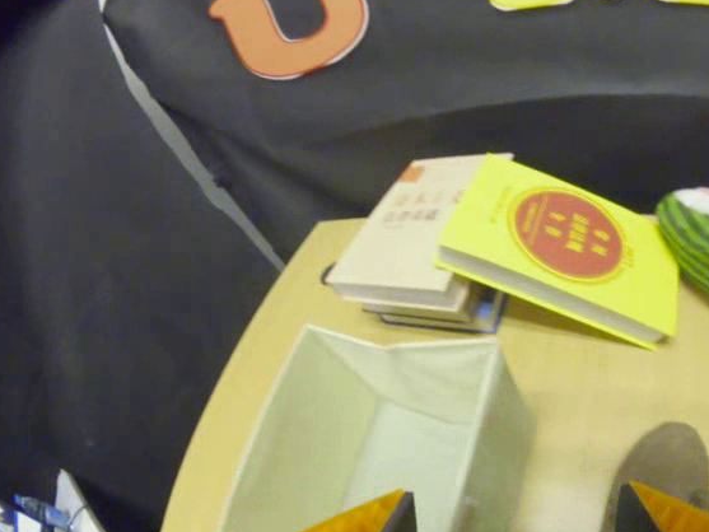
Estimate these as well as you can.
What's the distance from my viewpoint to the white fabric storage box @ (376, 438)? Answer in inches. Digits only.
17.6
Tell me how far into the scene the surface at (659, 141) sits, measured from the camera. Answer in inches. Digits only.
18.5
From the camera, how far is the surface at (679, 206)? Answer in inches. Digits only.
14.1
